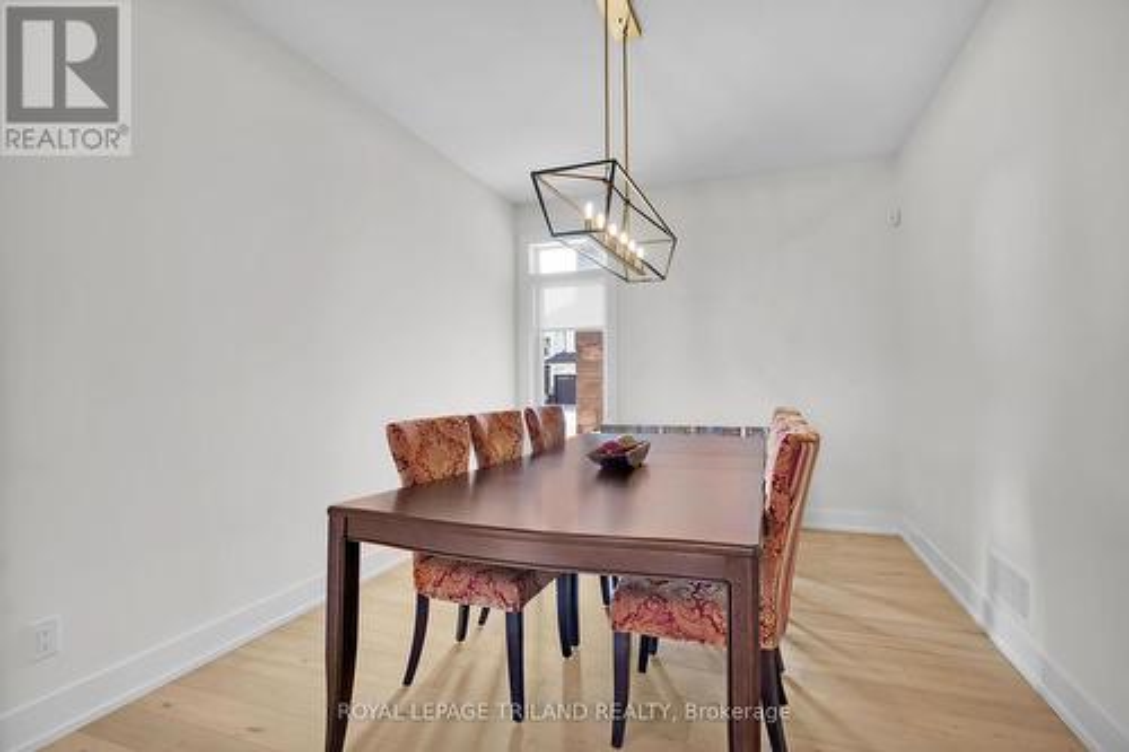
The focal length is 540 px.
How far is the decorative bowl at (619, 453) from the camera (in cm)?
223.6
